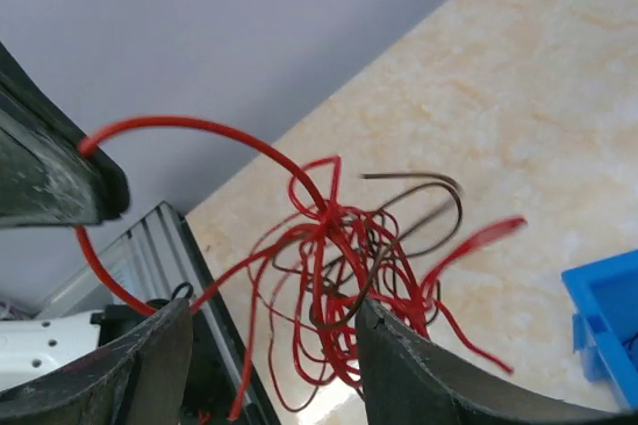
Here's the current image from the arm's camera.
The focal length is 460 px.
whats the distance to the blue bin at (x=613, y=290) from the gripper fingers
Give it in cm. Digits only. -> 24.1
